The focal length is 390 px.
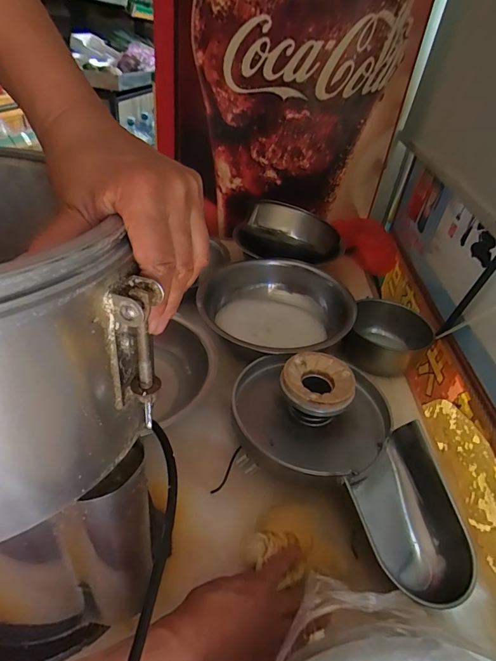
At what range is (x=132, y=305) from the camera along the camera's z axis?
0.191 m

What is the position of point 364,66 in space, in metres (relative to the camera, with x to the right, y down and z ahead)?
(0.291, -0.661, 0.964)

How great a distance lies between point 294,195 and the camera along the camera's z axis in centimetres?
115.0

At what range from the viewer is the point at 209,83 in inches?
39.41

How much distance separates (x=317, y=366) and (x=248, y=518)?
0.237 m

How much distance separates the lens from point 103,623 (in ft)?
1.205

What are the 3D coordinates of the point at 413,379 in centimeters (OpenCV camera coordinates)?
(37.7, 11.2, 87.5)

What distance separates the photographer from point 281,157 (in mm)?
1083

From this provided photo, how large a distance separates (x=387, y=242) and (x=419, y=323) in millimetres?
416

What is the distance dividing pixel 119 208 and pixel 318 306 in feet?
2.313

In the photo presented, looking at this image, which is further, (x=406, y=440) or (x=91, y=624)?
(x=406, y=440)

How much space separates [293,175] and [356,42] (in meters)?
0.334

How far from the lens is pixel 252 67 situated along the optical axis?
3.243 ft

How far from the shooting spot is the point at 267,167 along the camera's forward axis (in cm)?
110.8

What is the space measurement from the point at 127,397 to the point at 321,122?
103.7cm

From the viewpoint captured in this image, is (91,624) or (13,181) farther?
(91,624)

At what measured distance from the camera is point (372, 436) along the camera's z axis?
0.591 m

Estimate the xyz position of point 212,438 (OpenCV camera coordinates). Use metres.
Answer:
(-0.056, 0.172, 0.617)

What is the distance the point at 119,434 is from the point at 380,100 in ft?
3.668

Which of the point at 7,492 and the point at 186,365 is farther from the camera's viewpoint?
the point at 186,365

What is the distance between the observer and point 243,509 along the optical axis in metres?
0.535

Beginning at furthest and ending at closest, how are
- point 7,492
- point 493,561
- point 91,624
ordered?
point 493,561 → point 91,624 → point 7,492

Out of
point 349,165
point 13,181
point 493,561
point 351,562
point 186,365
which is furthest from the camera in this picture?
point 349,165
